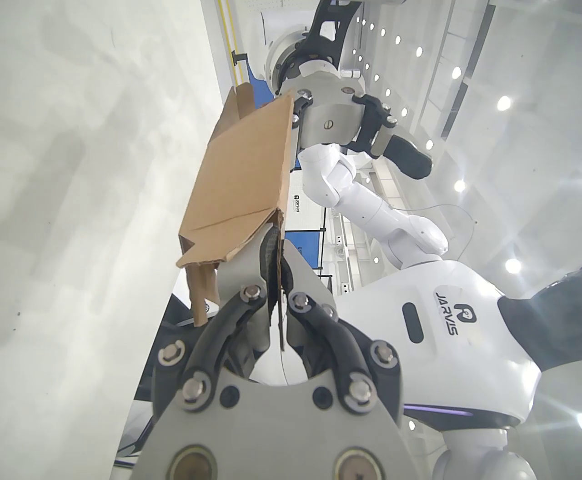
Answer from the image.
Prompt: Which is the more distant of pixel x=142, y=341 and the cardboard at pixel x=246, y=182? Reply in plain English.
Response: Pixel x=142, y=341 is deeper.

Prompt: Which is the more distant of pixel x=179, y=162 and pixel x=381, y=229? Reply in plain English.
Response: Pixel x=381, y=229 is deeper.

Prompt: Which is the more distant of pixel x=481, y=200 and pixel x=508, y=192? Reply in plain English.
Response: Pixel x=481, y=200 is deeper.

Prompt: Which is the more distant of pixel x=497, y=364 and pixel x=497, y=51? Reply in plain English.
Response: Pixel x=497, y=51 is deeper.

